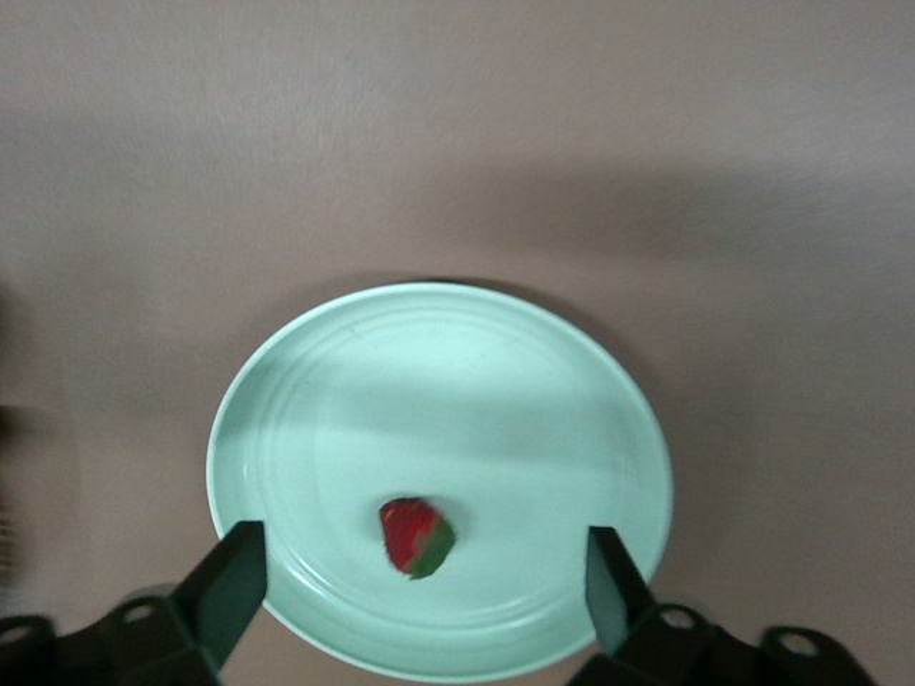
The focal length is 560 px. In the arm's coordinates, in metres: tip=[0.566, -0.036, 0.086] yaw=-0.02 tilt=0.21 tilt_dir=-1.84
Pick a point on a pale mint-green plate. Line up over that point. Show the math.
Pale mint-green plate: pixel (429, 388)
Going straight down, the gripper lands at: (449, 431)
Offset right in the picture ≈ -0.008 m
Offset up in the picture ≈ 0.021 m
Picture right, in the arm's axes = (cos(yaw), sin(yaw)) = (cos(-0.02), sin(-0.02)) = (1.000, -0.020)
Picture up, in the arm's axes = (-sin(yaw), cos(yaw)) = (0.020, 1.000)
Move = offset right × picture right + offset up × picture up = -0.008 × (1.000, -0.020) + 0.021 × (0.020, 1.000) = (-0.008, 0.021) m
New position = tip + move = (0.566, -0.036) + (-0.008, 0.021) = (0.558, -0.015) m
Distance to move = √((-0.008)² + 0.021²) = 0.022 m
Lined up to begin with (within 0.02 m)? 0.022 ≥ 0.02, so no
